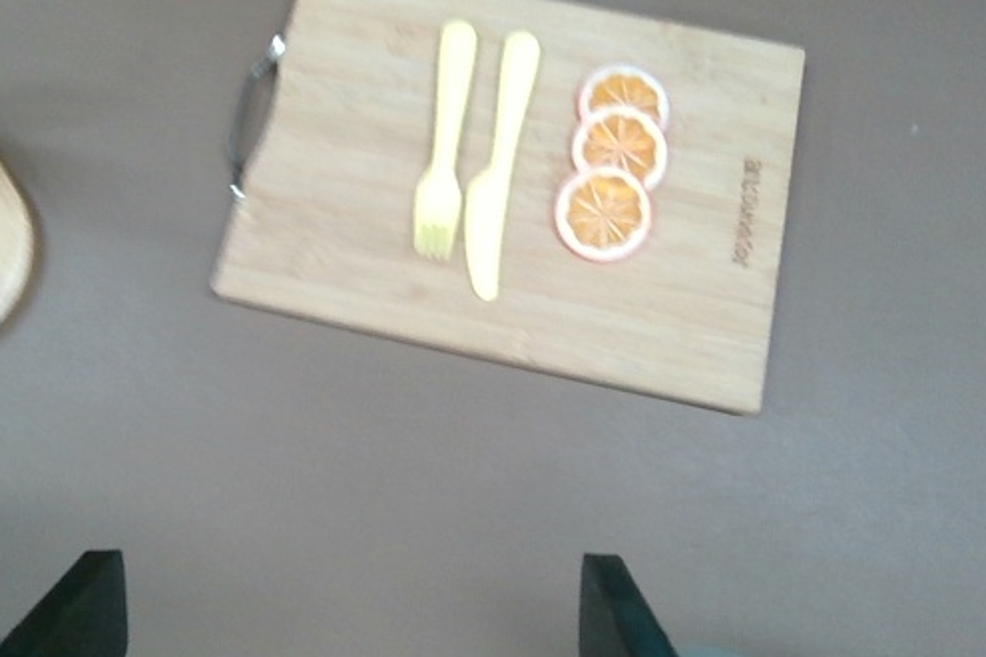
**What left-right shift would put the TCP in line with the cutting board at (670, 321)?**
Right 16.9 cm

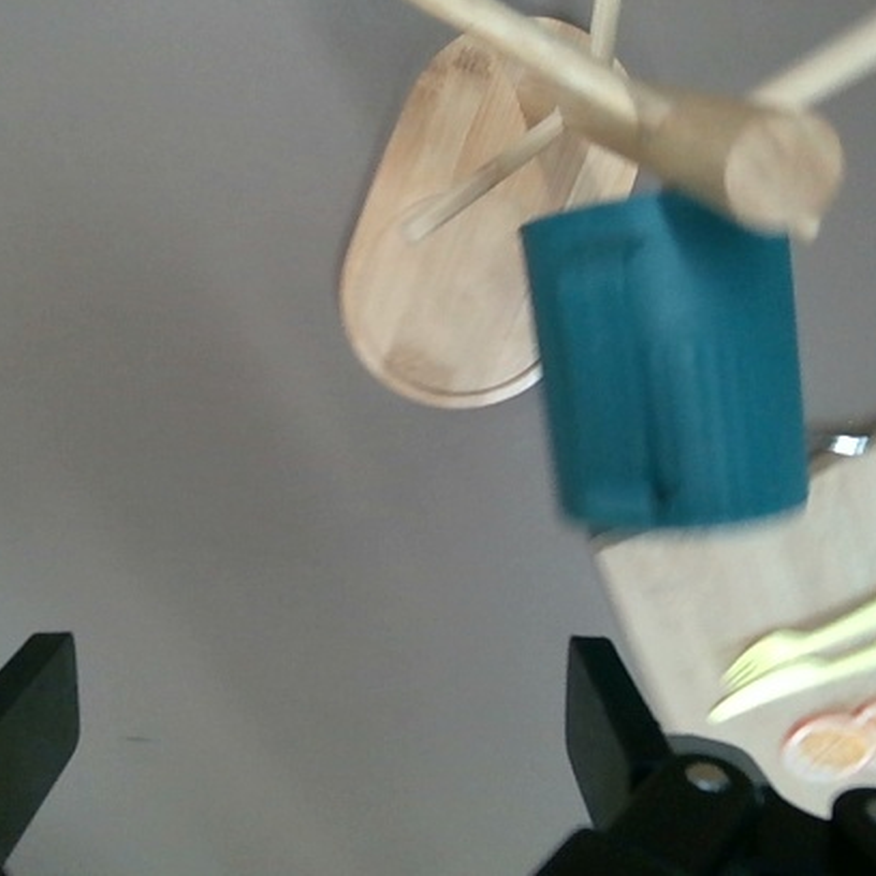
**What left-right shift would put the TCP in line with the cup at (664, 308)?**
Right 8.7 cm

